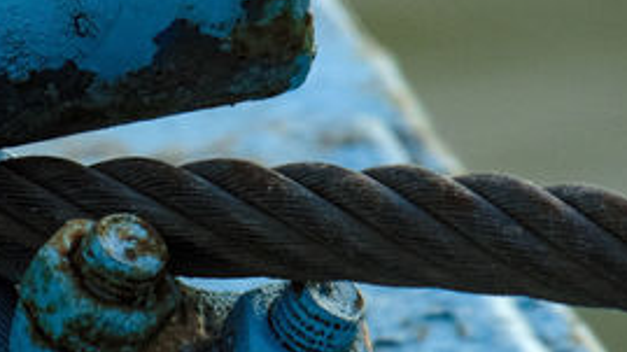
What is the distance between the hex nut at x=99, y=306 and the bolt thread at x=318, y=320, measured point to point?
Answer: about 0.038 metres
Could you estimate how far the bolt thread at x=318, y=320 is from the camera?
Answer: about 0.422 metres
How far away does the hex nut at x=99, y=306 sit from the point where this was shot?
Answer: about 0.417 metres
